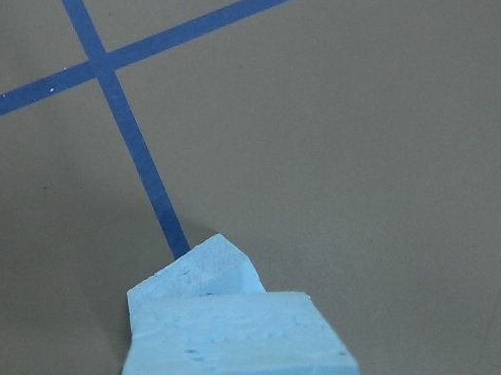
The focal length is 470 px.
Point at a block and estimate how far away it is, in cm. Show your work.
Location: (272, 333)
Edge pixels: (133, 333), (334, 333)
Size in pixels = 334 - 133 = 201 px
True size ~ 6.7 cm
Distance = focal length * true size / size in pixels = 470 * 6.7 / 201 = 15.7 cm
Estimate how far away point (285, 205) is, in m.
0.268
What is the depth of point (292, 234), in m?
0.268
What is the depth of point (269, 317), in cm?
16.6
